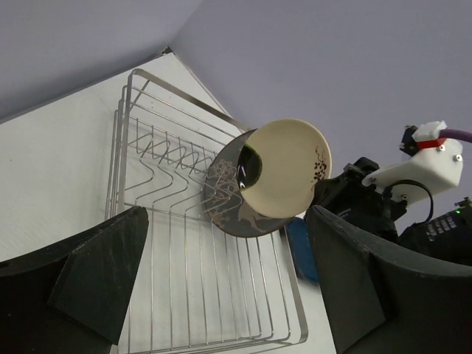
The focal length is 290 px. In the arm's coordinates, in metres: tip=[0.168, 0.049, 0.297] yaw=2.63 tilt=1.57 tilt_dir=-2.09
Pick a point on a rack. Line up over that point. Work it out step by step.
Rack: pixel (214, 291)
Where the gripper would land: (54, 315)
Error right in the image ~ 0.220 m
Error up in the image ~ 0.073 m
Image right, in the arm's axes = (cos(yaw), sin(yaw)) = (cos(2.63), sin(2.63)) = (-0.872, 0.490)
Image up, in the arm's axes = (-sin(yaw), cos(yaw)) = (-0.490, -0.872)
Move = error right * image right + error up * image up = 0.220 * (-0.872, 0.490) + 0.073 * (-0.490, -0.872) = (-0.228, 0.044) m
Target = tip + move = (0.168, 0.049) + (-0.228, 0.044) = (-0.060, 0.093) m
Length of the move = sqrt((-0.228)**2 + 0.044**2) = 0.232 m
Lined up already (within 0.02 m)? 0.232 >= 0.02, so no
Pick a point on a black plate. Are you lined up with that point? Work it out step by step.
Black plate: pixel (233, 217)
Where the gripper would land: (54, 315)
Error right in the image ~ 0.213 m
Error up in the image ~ 0.188 m
Image right, in the arm's axes = (cos(yaw), sin(yaw)) = (cos(2.63), sin(2.63)) = (-0.872, 0.490)
Image up, in the arm's axes = (-sin(yaw), cos(yaw)) = (-0.490, -0.872)
Move = error right * image right + error up * image up = 0.213 * (-0.872, 0.490) + 0.188 * (-0.490, -0.872) = (-0.278, -0.060) m
Target = tip + move = (0.168, 0.049) + (-0.278, -0.060) = (-0.110, -0.011) m
Length of the move = sqrt((-0.278)**2 + (-0.060)**2) = 0.284 m
Lined up (within 0.02 m)? 0.284 >= 0.02, so no
